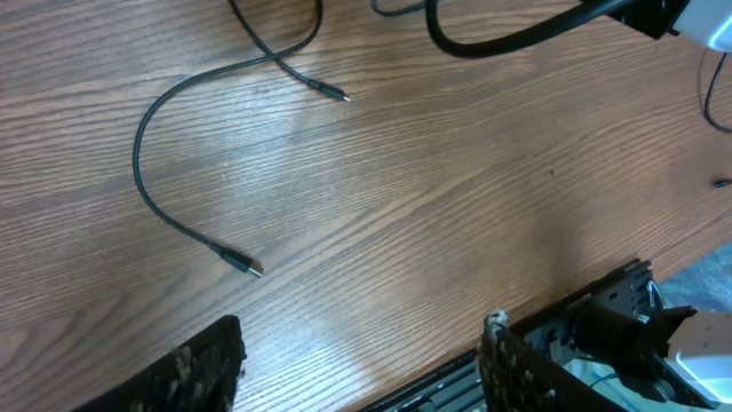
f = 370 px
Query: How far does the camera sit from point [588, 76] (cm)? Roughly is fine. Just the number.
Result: 47
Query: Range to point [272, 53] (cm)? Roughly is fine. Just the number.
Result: 32
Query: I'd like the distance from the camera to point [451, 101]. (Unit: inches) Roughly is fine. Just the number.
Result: 16
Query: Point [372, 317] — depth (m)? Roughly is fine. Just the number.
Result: 0.39
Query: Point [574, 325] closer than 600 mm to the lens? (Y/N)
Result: Y.
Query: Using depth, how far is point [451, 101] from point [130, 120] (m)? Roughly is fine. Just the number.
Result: 0.30
